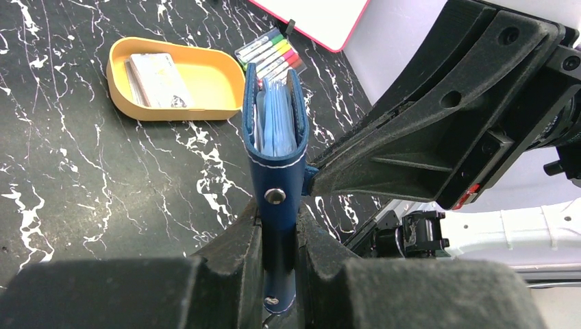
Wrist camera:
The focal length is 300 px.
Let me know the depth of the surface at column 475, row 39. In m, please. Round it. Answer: about 0.14 metres
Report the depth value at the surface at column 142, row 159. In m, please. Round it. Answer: about 0.38 metres
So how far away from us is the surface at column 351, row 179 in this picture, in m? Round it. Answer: about 0.16 metres
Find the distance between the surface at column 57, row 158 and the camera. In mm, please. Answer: about 320 millimetres
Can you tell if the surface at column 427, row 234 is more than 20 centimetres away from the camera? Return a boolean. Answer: true
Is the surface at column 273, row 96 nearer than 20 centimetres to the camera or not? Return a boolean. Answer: true
